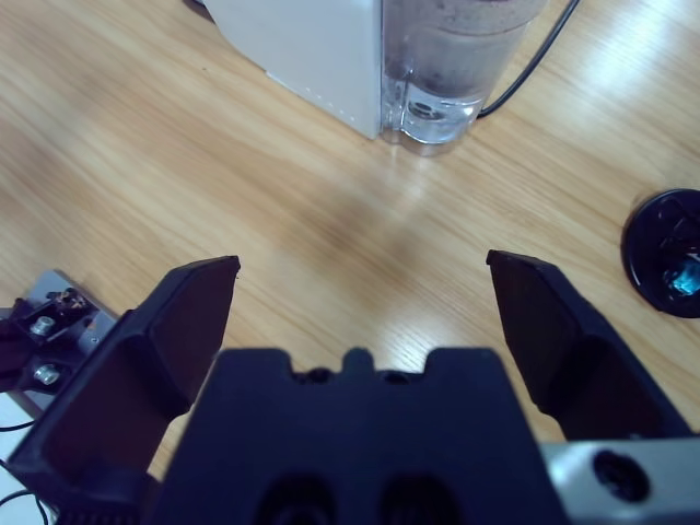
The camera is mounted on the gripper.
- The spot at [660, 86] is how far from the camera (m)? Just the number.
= 0.287
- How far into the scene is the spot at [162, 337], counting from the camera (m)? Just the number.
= 0.078
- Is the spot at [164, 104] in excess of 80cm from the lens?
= no
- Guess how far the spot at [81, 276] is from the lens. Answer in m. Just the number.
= 0.310
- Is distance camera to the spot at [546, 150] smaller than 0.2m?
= no
